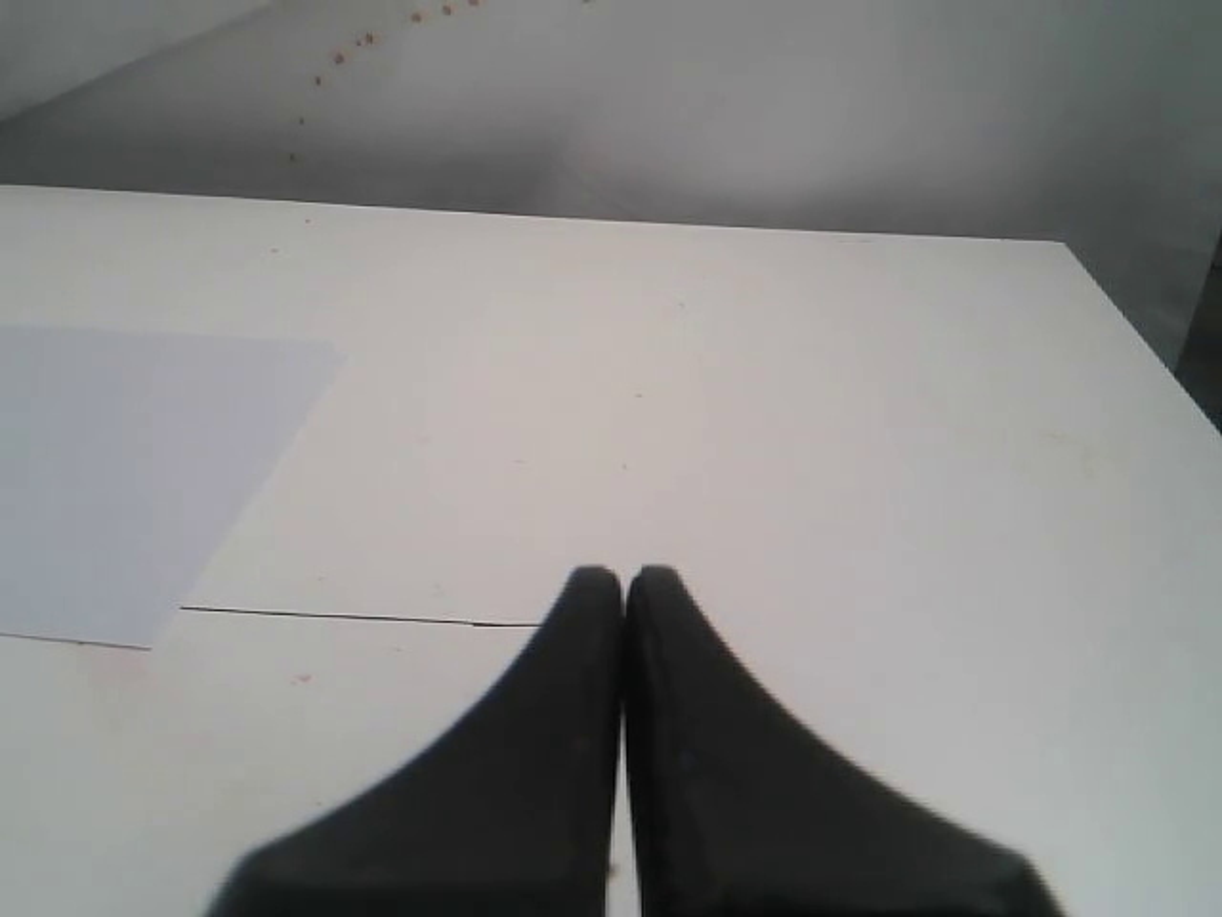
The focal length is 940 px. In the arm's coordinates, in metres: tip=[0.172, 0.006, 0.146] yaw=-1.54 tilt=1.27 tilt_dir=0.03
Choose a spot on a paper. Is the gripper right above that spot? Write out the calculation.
Paper: at (138, 438)
Going straight down, the gripper lands: below the image
Gap right in the image ≈ -0.210 m
Gap up in the image ≈ 0.267 m
Image right, in the arm's axes = (cos(yaw), sin(yaw)) = (cos(-1.54), sin(-1.54)) = (0.031, -1.000)
Image up, in the arm's axes = (-sin(yaw), cos(yaw)) = (1.000, 0.031)
Move = gap right · image right + gap up · image up = -0.210 · (0.031, -1.000) + 0.267 · (1.000, 0.031) = (0.260, 0.218) m
New position = tip + move = (0.172, 0.006) + (0.260, 0.218) = (0.432, 0.224) m
Distance to move = √(0.260² + 0.218²) = 0.339 m
Lined up (within 0.02 m)? 0.339 ≥ 0.02, so no
